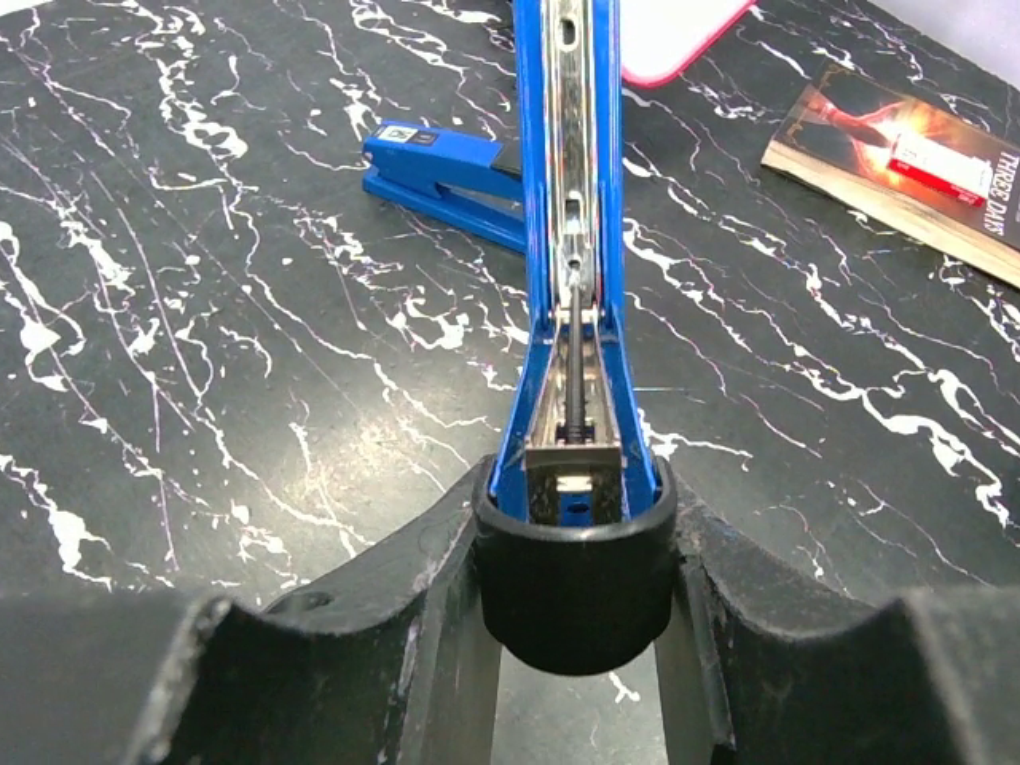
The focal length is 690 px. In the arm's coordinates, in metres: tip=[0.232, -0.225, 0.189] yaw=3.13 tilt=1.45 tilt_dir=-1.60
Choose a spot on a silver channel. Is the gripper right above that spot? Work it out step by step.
Silver channel: at (568, 246)
Going straight down, the gripper lands at: (575, 470)
Gap right in the picture ≈ -0.009 m
Gap up in the picture ≈ 0.013 m
Picture right, in the arm's axes = (cos(yaw), sin(yaw)) = (cos(3.13), sin(3.13)) = (-1.000, 0.012)
Picture up, in the arm's axes = (-sin(yaw), cos(yaw)) = (-0.012, -1.000)
Move = gap right × picture right + gap up × picture up = -0.009 × (-1.000, 0.012) + 0.013 × (-0.012, -1.000) = (0.009, -0.013) m
Goal = tip + move = (0.232, -0.225) + (0.009, -0.013) = (0.241, -0.238) m
Length of the move = √(0.009² + (-0.013)²) = 0.016 m
Lined up (within 0.02 m)? 0.016 < 0.02, so yes
